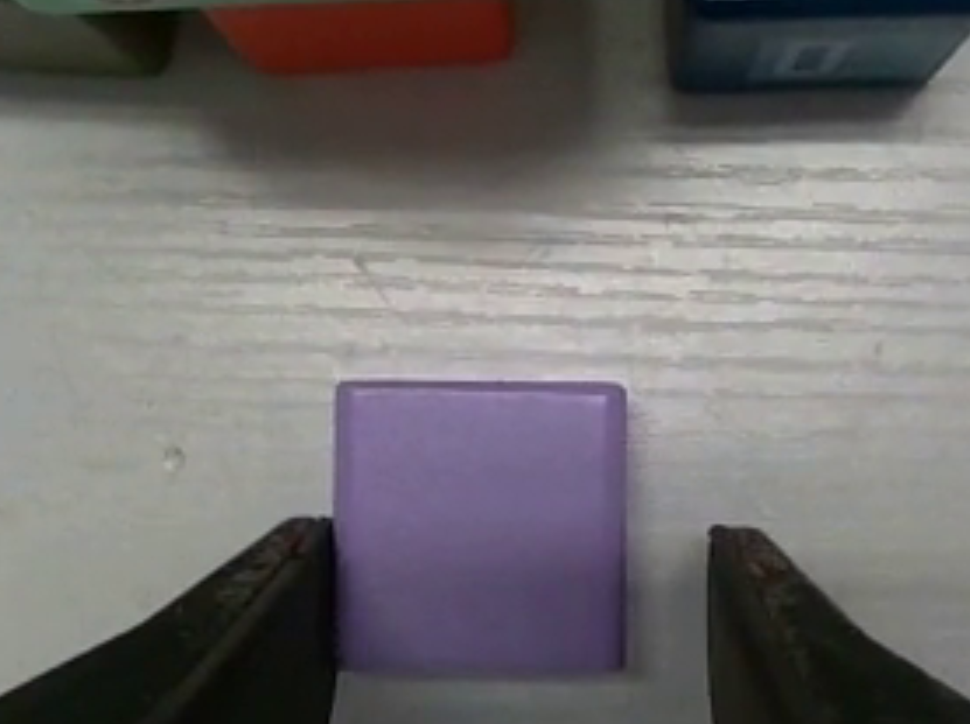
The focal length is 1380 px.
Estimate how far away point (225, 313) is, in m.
0.155
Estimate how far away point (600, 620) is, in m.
0.142
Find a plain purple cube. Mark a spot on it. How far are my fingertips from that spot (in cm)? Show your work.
Where the fingertips would meet: pixel (516, 556), depth ≈ 14.9 cm
Plain purple cube: pixel (477, 491), depth ≈ 14.3 cm
Ahead = object depth - fingertip depth = 14.3 - 14.9 = -0.6 cm
Right of the fingertips ≈ -0.4 cm
Down from the fingertips ≈ -0.7 cm
Straight-line distance = √(ahead² + right² + down²) = √((-0.6)² + (-0.4)² + (-0.7)²) = 1.0 cm
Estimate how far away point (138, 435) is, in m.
0.155
